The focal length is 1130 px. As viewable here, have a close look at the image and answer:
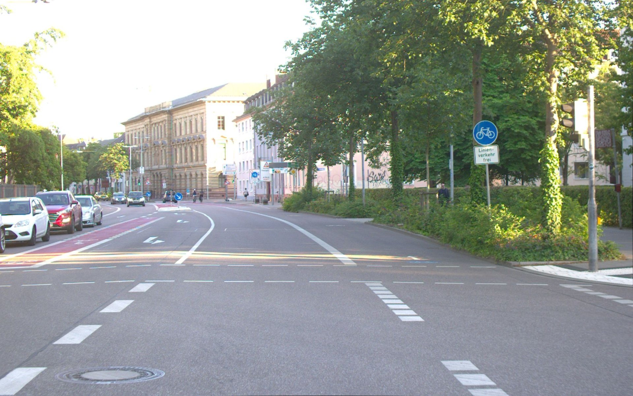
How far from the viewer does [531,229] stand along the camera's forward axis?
26734 millimetres

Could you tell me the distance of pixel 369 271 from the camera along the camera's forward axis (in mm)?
20826

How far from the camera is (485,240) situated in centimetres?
2593

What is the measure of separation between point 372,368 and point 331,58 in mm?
36724

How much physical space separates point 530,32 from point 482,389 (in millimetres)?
14227

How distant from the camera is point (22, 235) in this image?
34.2 meters

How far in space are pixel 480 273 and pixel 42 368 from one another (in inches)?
485

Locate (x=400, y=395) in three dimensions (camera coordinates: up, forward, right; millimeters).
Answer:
(-1478, 8354, 639)

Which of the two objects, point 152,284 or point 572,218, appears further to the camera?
point 572,218

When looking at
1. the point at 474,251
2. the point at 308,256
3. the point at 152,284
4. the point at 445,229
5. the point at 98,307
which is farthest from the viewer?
the point at 445,229

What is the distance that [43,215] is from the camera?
35.0 m

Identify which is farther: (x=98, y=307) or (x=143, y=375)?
(x=98, y=307)

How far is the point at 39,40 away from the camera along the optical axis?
75.5m

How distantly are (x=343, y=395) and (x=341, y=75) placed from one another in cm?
3820

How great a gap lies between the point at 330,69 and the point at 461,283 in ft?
93.2

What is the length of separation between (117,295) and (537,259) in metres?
9.66

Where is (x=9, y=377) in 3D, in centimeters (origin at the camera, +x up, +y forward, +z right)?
(-143, 886, -240)

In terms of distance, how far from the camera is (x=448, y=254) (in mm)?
26783

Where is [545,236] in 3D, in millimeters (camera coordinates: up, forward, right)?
(-894, 23772, 4860)

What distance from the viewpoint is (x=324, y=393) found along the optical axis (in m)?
8.36

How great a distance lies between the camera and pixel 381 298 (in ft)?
51.4

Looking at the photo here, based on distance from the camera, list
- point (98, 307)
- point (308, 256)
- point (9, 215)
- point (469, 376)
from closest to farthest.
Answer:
point (469, 376), point (98, 307), point (308, 256), point (9, 215)
